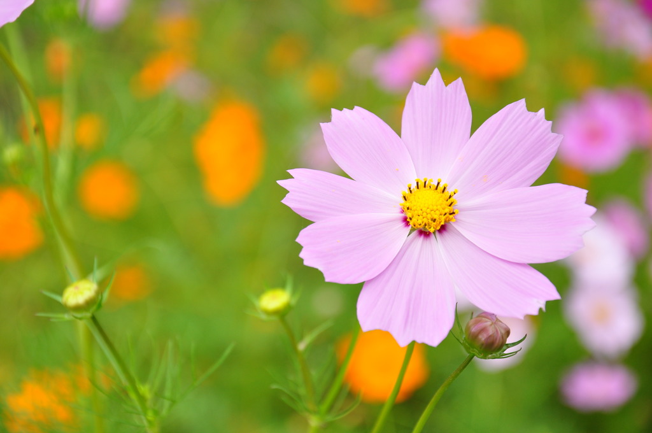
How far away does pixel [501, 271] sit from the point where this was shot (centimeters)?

17.4 cm.

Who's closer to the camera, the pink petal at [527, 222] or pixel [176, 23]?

The pink petal at [527, 222].

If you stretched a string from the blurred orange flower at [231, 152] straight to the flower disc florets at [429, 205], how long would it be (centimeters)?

19.7 cm.

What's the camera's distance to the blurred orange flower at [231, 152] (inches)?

14.5 in.

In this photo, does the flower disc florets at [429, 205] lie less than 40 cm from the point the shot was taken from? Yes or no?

Yes.

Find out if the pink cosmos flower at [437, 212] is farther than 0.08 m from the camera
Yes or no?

Yes.

